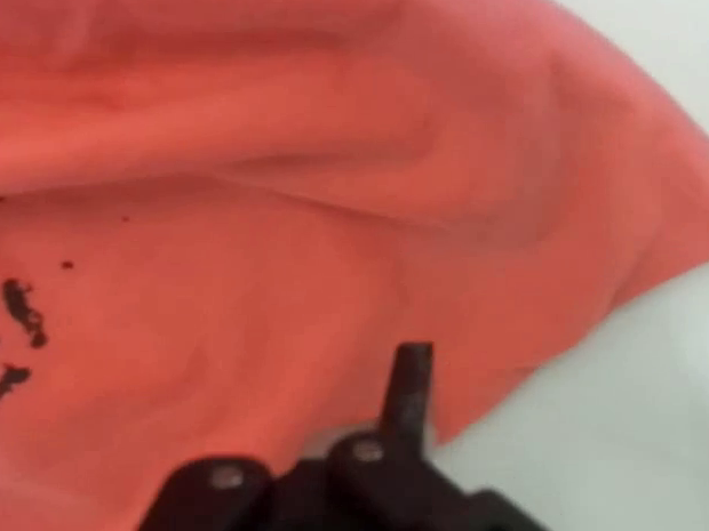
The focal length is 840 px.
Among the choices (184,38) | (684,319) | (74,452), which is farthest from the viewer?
(684,319)

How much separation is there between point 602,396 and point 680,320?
0.037 meters

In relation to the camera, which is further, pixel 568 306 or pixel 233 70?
pixel 568 306

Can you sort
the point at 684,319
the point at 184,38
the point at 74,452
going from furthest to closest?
the point at 684,319
the point at 74,452
the point at 184,38

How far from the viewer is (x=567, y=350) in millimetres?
248

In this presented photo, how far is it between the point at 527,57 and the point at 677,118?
0.056 m

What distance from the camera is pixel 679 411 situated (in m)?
0.282

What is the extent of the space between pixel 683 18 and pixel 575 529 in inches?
7.03

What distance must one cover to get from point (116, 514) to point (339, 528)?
13.5 centimetres

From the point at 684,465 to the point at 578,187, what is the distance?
0.124 meters

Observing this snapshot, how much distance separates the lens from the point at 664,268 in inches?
9.88

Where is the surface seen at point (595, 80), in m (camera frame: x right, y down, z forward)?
(0.065, -0.050, 0.220)

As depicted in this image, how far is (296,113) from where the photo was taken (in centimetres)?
20.3

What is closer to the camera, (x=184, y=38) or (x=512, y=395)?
(x=184, y=38)

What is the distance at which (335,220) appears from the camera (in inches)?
9.08

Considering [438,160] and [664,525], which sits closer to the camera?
[438,160]

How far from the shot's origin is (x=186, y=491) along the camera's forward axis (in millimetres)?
112

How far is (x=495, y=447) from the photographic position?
27.5cm

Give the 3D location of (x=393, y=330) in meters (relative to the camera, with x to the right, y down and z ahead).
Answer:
(0.012, 0.019, 0.242)

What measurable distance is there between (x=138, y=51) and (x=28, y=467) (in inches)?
4.28

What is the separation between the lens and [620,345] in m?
0.270

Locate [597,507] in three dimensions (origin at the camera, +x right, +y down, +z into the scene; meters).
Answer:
(0.087, 0.087, 0.292)

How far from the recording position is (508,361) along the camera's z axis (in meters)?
0.246
